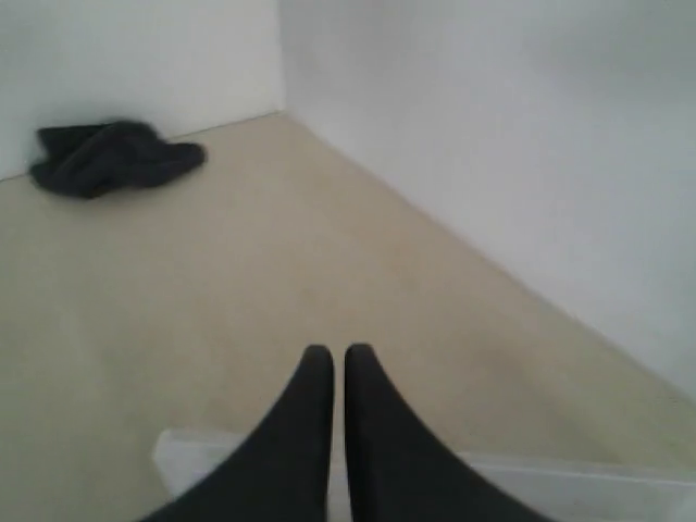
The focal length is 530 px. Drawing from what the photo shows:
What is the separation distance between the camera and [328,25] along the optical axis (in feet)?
2.235

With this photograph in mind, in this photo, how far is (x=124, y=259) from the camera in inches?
23.21

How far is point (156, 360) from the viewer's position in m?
0.478

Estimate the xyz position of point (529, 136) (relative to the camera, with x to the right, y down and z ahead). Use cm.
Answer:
(16.5, -9.2, 48.8)

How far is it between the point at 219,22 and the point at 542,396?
62.9 centimetres

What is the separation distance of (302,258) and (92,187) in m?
0.294

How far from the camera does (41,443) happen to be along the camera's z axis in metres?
0.412

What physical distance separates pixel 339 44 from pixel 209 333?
0.393 metres

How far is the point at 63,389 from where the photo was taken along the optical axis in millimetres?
450

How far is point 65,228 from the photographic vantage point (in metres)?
0.630

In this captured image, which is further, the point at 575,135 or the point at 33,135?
the point at 33,135

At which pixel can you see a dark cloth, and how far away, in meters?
(113, 159), 0.696 meters

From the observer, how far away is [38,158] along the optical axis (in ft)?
2.404

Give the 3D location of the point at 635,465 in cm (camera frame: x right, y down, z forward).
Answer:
(22.1, 17.4, 41.3)

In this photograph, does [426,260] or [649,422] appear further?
[426,260]

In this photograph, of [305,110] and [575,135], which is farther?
[305,110]

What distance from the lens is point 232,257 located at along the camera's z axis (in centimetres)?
60.1

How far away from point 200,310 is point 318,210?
21.5 cm
